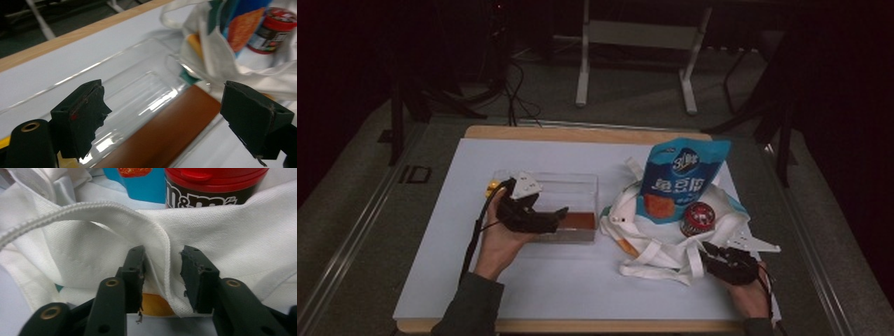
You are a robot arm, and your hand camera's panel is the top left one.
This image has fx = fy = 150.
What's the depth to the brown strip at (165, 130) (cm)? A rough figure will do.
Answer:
17 cm
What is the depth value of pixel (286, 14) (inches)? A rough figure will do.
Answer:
11 in
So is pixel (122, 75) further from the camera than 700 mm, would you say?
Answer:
no
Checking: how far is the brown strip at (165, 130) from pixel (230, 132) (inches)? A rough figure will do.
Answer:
5 in
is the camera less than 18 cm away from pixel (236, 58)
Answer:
no
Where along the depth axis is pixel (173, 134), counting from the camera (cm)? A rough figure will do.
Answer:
16 cm
